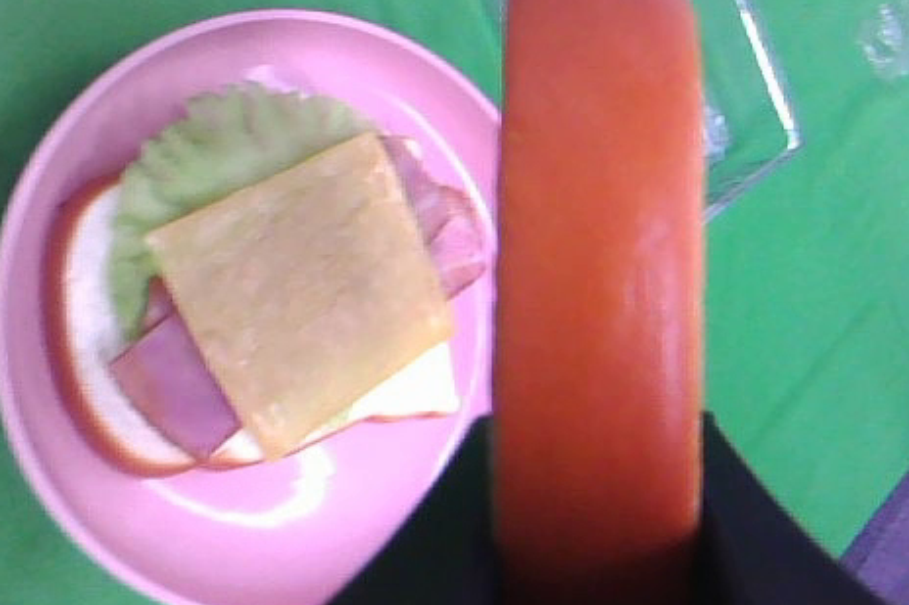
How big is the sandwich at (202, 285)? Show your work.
True span ≈ 15.4 cm
Endpoints: (48, 326), (478, 214)
Span in pixels = √((478 - 48)² + (326 - 214)²) = 444 px
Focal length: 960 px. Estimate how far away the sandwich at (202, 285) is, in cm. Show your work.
Distance = focal length · true span / span in pixels = 960 · 15.4 / 444 = 33.3 cm
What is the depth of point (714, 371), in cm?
51.1
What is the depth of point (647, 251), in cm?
8.5
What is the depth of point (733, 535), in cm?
8.7
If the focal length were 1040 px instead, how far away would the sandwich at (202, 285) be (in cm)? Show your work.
Distance = focal length · true span / span in pixels = 1040 · 15.4 / 444 = 36.1 cm
